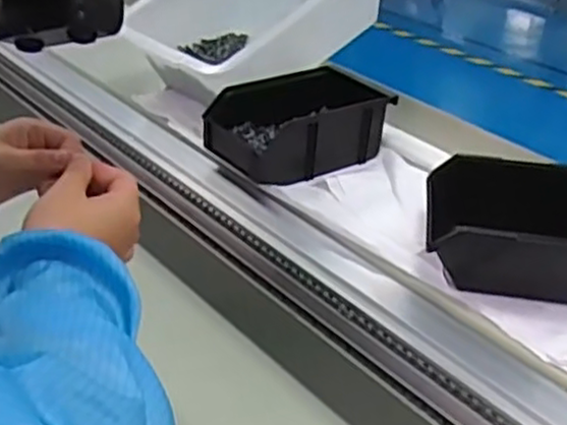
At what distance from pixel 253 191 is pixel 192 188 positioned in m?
0.06

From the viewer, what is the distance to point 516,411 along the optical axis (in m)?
0.47

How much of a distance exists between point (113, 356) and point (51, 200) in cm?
16.6

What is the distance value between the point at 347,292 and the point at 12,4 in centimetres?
31.6

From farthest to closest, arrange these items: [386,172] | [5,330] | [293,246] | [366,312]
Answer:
[386,172], [293,246], [366,312], [5,330]

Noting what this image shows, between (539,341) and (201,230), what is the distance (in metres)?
0.32

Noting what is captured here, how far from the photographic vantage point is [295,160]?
680 mm

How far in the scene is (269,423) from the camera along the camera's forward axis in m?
0.59

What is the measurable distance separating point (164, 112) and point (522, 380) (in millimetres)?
488

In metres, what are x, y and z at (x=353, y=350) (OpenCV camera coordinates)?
(0.053, 0.104, 0.568)

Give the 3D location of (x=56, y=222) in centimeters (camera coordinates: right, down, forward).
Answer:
(-15.2, 0.6, 51.0)

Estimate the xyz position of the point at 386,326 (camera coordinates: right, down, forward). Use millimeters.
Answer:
(74, 82, 540)

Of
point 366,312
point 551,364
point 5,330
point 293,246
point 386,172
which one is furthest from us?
point 386,172

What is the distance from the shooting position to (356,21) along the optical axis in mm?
851

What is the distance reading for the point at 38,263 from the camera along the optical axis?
470mm

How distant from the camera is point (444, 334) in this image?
1.734 ft

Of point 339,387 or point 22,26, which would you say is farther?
point 339,387

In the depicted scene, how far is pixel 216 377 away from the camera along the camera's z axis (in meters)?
0.62

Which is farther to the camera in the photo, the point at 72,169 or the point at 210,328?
the point at 210,328

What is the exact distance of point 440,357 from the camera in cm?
51.3

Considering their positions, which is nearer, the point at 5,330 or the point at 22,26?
the point at 5,330

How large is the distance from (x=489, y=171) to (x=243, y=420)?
280 mm

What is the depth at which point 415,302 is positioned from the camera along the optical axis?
55.4 centimetres
